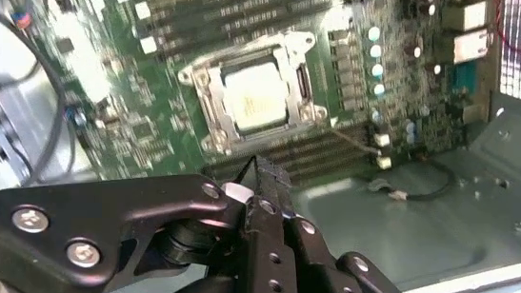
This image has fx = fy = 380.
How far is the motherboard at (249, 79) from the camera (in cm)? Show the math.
True span ≈ 31.3 cm
Edge pixels: (63, 79), (478, 79)
Span in the image = 478 − 63 = 415 px
Distance from the camera = focal length × true span / span in the image = 380 × 31.3 / 415 = 28.7 cm
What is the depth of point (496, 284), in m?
0.197
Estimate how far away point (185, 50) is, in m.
0.273
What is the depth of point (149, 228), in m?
0.098
